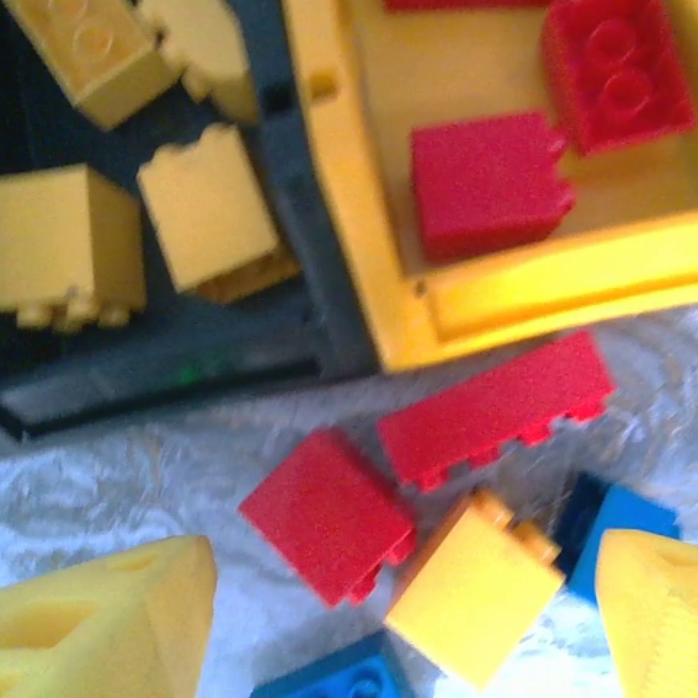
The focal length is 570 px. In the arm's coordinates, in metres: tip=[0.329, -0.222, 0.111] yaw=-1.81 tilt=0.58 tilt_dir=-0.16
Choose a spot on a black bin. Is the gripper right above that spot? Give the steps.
Black bin: pixel (285, 189)
Spot straight below the gripper: (415, 503)
Offset right in the image ≈ -0.025 m
Offset up in the image ≈ 0.071 m
Image right, in the arm's axes = (cos(yaw), sin(yaw)) = (cos(-1.81), sin(-1.81)) = (-0.237, -0.972)
Image up, in the arm's axes = (-sin(yaw), cos(yaw)) = (0.972, -0.237)
Move = offset right × image right + offset up × image up = -0.025 × (-0.237, -0.972) + 0.071 × (0.972, -0.237) = (0.075, 0.007) m
New position = tip + move = (0.329, -0.222) + (0.075, 0.007) = (0.404, -0.215) m
Distance to move = √(0.075² + 0.007²) = 0.075 m
Lined up (within 0.02 m)? 0.075 ≥ 0.02, so no
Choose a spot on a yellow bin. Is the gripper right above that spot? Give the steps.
Yellow bin: pixel (576, 277)
Spot straight below the gripper: (415, 503)
Offset right in the image ≈ 0.043 m
Offset up in the image ≈ 0.061 m
Image right, in the arm's axes = (cos(yaw), sin(yaw)) = (cos(-1.81), sin(-1.81)) = (-0.237, -0.972)
Image up, in the arm's axes = (-sin(yaw), cos(yaw)) = (0.972, -0.237)
Move = offset right × image right + offset up × image up = 0.043 × (-0.237, -0.972) + 0.061 × (0.972, -0.237) = (0.049, -0.056) m
New position = tip + move = (0.329, -0.222) + (0.049, -0.056) = (0.378, -0.278) m
Distance to move = √(0.049² + (-0.056)²) = 0.074 m
Lined up (within 0.02 m)? 0.074 ≥ 0.02, so no
